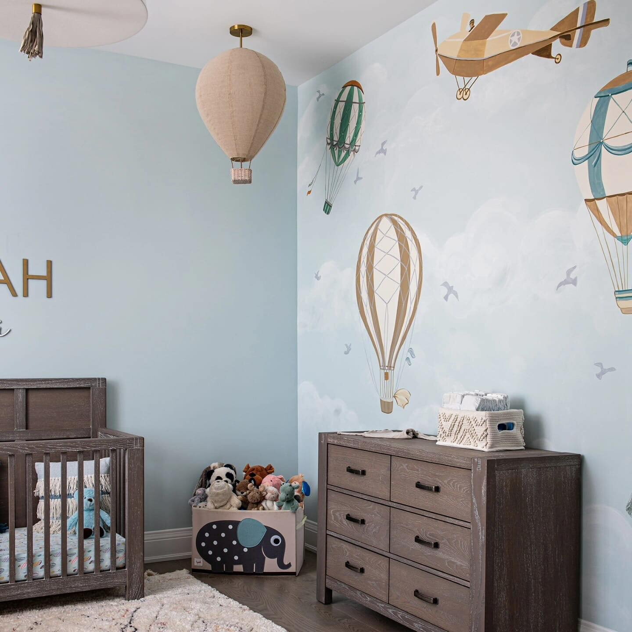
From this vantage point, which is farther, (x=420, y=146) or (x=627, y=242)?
(x=420, y=146)

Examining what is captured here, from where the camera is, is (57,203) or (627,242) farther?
(57,203)

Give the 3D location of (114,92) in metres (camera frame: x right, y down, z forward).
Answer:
(-0.99, -1.10, 3.33)

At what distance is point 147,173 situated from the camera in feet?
11.1

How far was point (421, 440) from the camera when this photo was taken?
254cm

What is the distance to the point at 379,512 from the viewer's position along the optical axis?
243 cm

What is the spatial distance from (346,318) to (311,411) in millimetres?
593

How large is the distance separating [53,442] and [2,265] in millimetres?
961

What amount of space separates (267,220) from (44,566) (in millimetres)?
2019

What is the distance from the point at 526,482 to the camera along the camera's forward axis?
80.4 inches

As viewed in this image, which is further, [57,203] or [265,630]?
[57,203]

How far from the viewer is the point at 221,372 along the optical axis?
3545 millimetres

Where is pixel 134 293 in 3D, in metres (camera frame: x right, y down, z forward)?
(-0.89, -0.11, 3.34)

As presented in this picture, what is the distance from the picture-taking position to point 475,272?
2.60 m

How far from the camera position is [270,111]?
2928 mm

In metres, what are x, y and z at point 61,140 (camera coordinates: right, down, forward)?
(-1.20, -0.82, 3.19)

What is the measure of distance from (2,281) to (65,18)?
4.68 feet

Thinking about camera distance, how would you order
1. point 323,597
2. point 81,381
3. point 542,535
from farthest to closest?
point 81,381 > point 323,597 > point 542,535

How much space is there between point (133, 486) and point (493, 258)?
63.5 inches

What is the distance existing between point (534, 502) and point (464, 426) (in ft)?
1.11

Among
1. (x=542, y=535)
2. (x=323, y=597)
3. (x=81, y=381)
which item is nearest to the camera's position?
(x=542, y=535)

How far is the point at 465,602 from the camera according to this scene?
204 cm

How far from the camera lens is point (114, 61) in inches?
131
